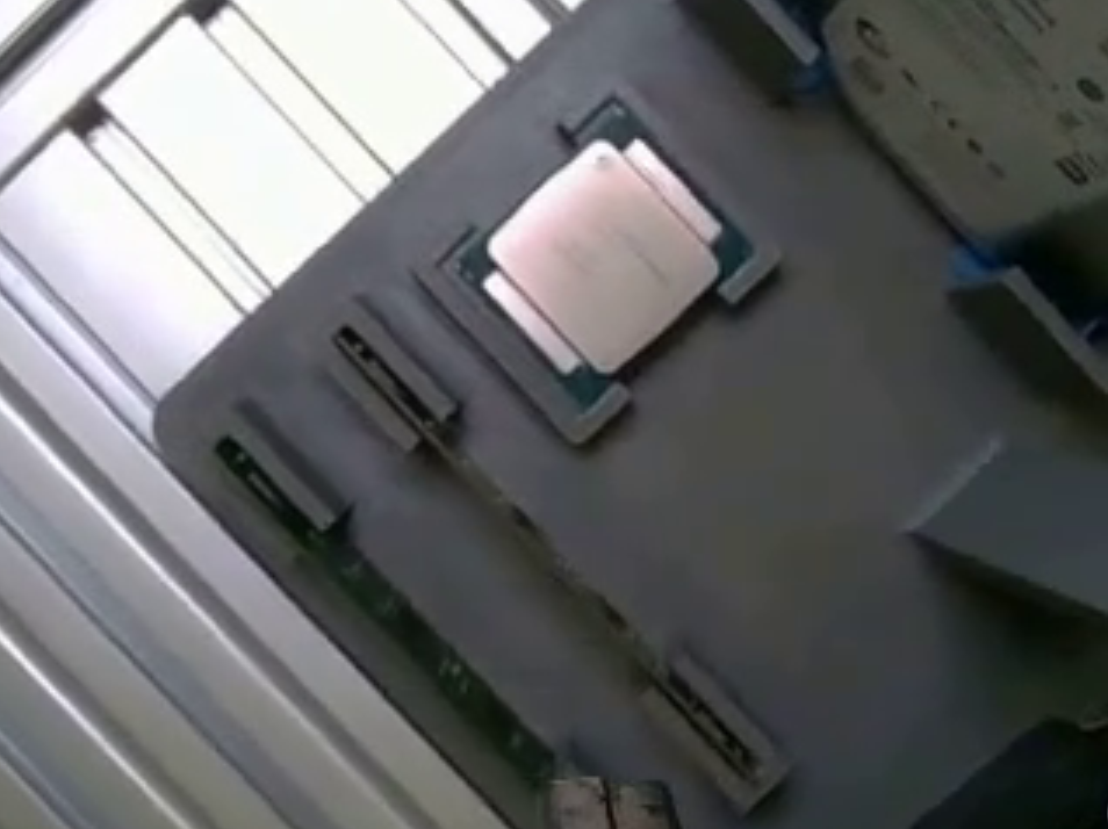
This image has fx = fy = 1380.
Suppose the picture is mirrored top-to-bottom. Is the hard drive then to the right or left of the processor chip at [608, 256]?
Right.
Using a heat-style depth colormap where near is light and far is dark, would the processor chip at [608, 256] or the hard drive be the lighter patch? Answer the processor chip at [608, 256] or the hard drive.
The hard drive.
For someone opposite the camera, to bring the processor chip at [608, 256] closer to the hard drive, should I say move it to your right or left?
Left.
If paint floods the photo upward from the bottom, does the hard drive stay clear of it longer than the processor chip at [608, 256]?
Yes.
If a horizontal line swept down the image from its top edge, which would it touch first, the hard drive or the processor chip at [608, 256]?
The hard drive.
If the camera faces along -z, as in OpenGL, which would have the smaller z coordinate, the processor chip at [608, 256] or the hard drive?
The processor chip.
